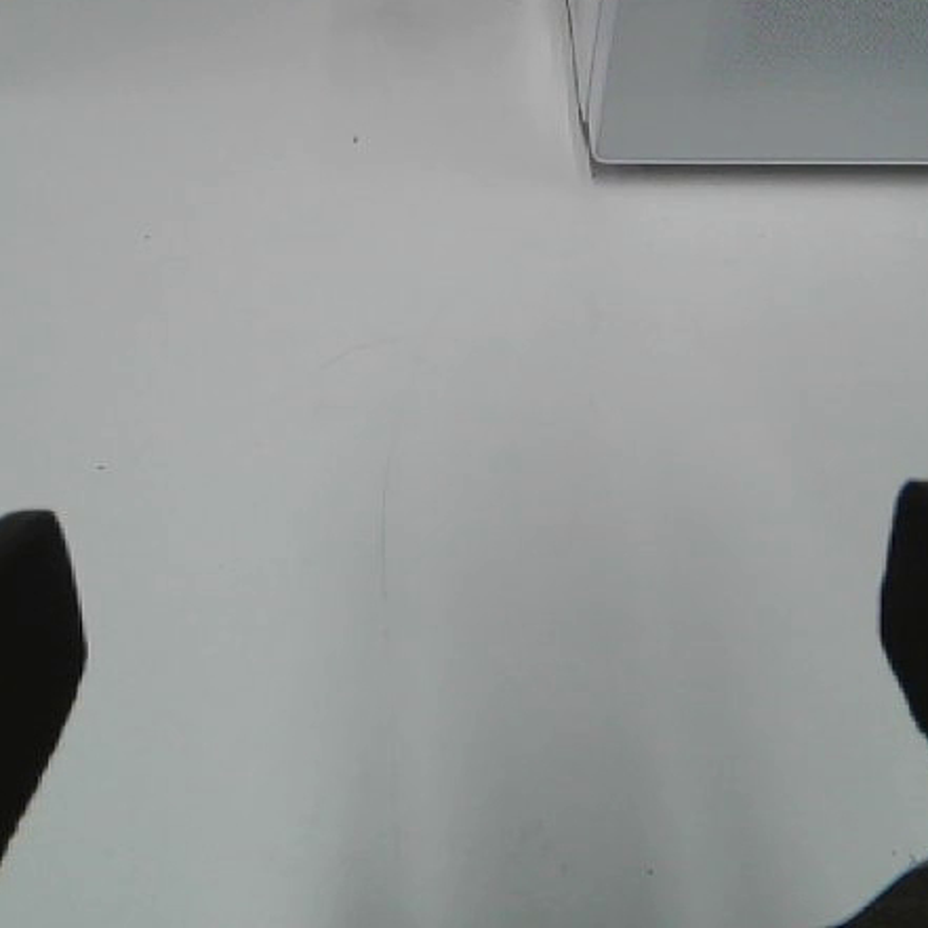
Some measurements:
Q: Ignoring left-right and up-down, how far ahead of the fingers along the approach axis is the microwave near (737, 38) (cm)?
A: ~39.4cm
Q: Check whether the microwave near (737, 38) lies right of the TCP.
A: yes
